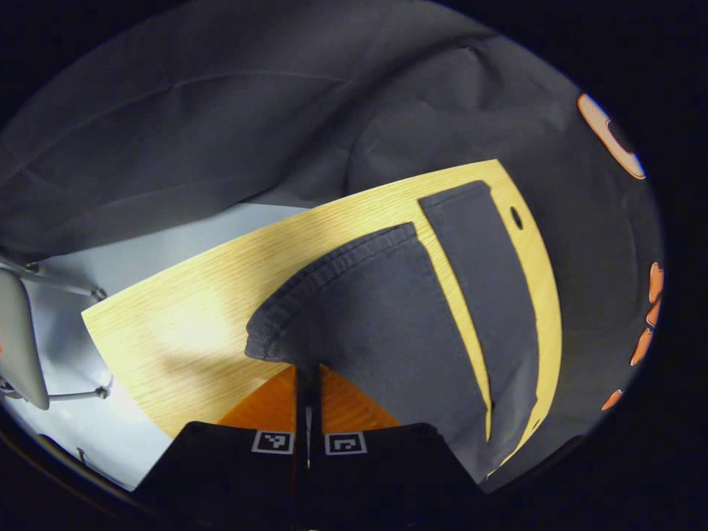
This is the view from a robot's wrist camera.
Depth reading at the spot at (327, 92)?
400 mm
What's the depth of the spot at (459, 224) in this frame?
273 mm
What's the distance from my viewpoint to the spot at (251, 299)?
148 mm
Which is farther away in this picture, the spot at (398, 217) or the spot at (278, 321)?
The spot at (398, 217)
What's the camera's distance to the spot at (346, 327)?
171 mm
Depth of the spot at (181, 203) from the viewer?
603 mm
